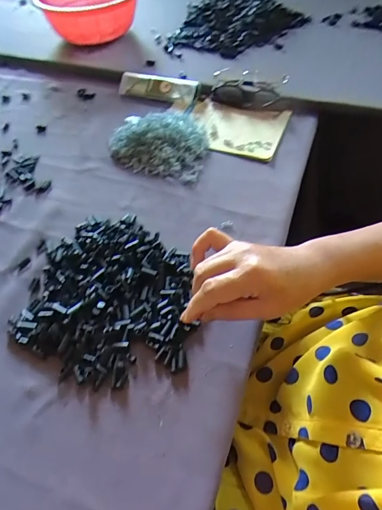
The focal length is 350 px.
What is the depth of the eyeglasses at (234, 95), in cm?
62.5
